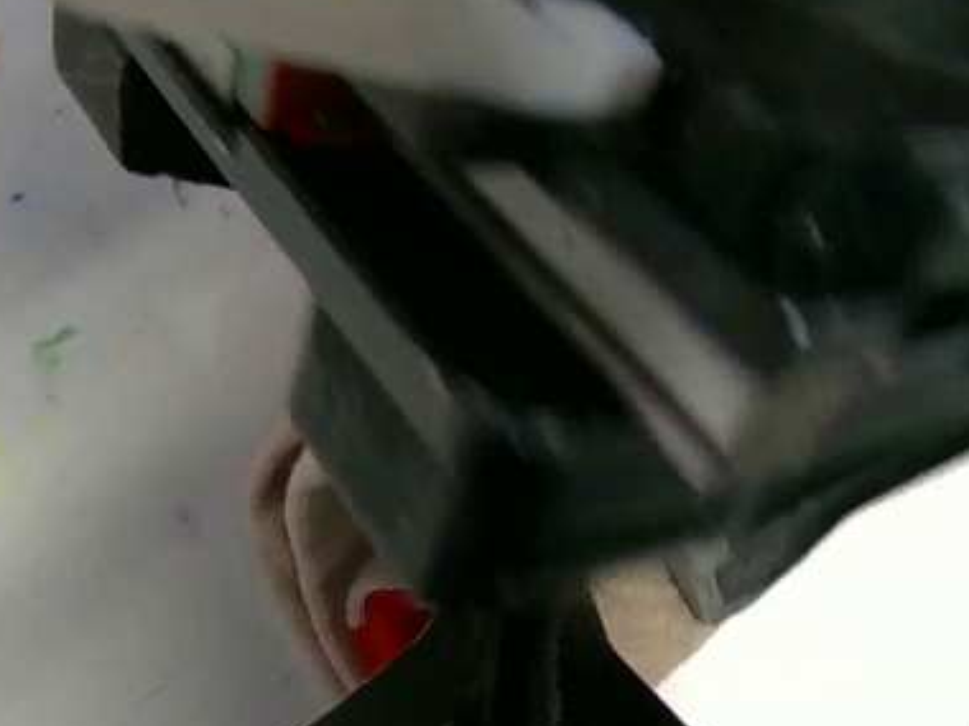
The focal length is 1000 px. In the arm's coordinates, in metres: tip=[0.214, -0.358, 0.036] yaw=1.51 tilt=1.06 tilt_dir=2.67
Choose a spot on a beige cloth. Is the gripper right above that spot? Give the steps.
Beige cloth: at (317, 556)
Spot straight below the gripper: (449, 570)
Offset right in the picture ≈ -0.028 m
Offset up in the picture ≈ 0.003 m
Picture right, in the arm's axes = (cos(yaw), sin(yaw)) = (cos(1.51), sin(1.51)) = (0.061, 0.998)
Picture up, in the arm's axes = (-sin(yaw), cos(yaw)) = (-0.998, 0.061)
Move = offset right × picture right + offset up × picture up = -0.028 × (0.061, 0.998) + 0.003 × (-0.998, 0.061) = (-0.005, -0.028) m
Target = tip + move = (0.214, -0.358) + (-0.005, -0.028) = (0.209, -0.386) m
Length of the move = √((-0.005)² + (-0.028)²) = 0.028 m
Lined up (within 0.02 m)? 0.028 ≥ 0.02, so no
